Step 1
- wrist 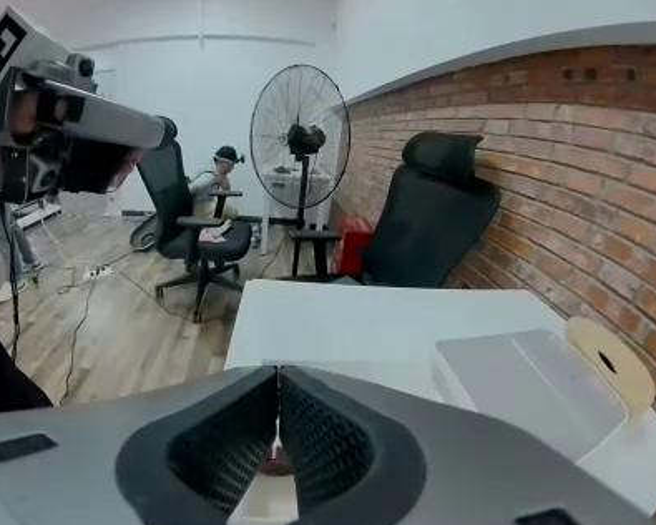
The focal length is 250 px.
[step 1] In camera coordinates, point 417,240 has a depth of 1.0 m.
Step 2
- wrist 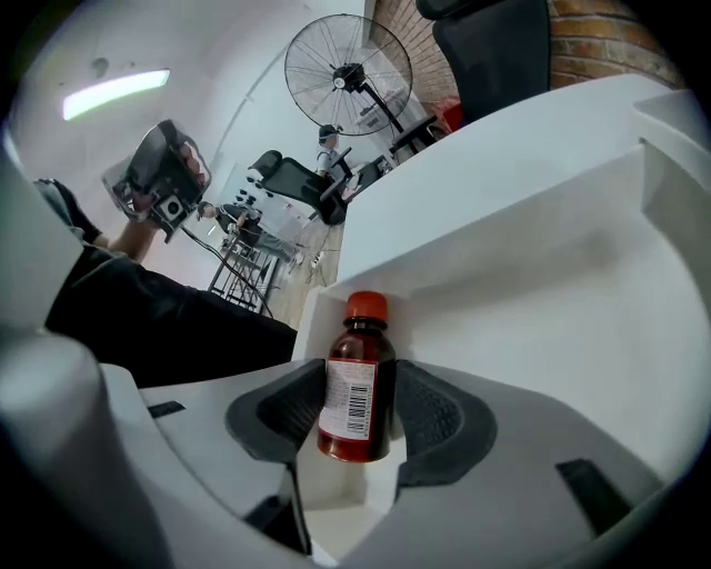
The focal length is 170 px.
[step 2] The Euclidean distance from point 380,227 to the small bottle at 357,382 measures 0.2 m.
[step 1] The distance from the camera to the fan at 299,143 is 1.3 m.
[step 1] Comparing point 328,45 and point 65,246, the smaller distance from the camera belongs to point 65,246.
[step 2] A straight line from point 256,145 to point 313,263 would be 2.2 m long.
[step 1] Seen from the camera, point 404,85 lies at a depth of 1.3 m.
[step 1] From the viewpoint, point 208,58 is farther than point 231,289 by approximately 0.3 m.
